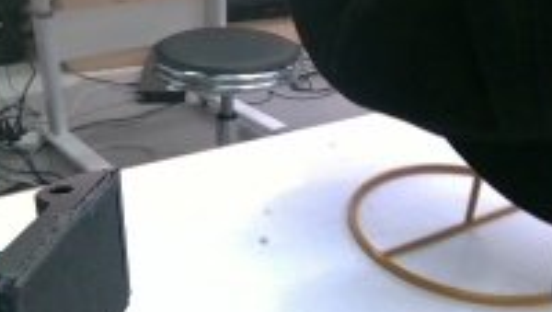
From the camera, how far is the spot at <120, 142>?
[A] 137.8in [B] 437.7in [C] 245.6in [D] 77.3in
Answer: D
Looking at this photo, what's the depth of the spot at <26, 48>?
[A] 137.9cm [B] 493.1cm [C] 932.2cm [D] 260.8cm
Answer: D
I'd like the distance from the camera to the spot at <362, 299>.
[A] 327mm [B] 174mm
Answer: A
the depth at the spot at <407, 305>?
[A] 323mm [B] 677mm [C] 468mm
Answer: A
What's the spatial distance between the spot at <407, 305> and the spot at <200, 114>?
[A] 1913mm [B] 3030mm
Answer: A
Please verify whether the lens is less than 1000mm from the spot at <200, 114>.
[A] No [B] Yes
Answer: A
